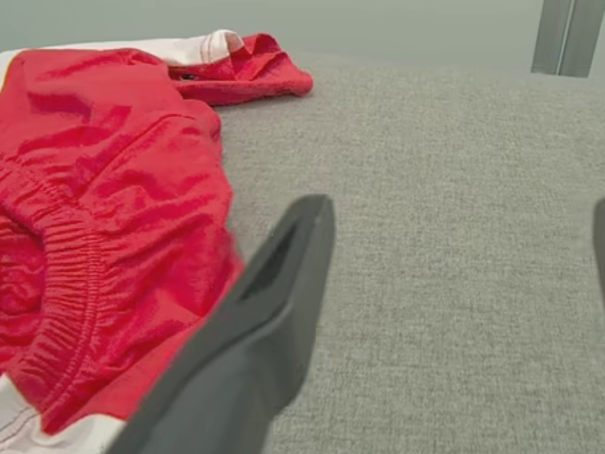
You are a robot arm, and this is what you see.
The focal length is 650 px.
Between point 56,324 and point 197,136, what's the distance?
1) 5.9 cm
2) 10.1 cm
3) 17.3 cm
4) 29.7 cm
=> 2)
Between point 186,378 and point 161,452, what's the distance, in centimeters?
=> 0.9 cm
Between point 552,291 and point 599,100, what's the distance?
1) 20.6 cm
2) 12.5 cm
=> 1)
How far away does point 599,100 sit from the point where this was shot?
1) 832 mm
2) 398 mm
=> 2)
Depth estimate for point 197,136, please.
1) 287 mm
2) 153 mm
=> 1)
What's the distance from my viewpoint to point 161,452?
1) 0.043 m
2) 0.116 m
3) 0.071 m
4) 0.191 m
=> 3)
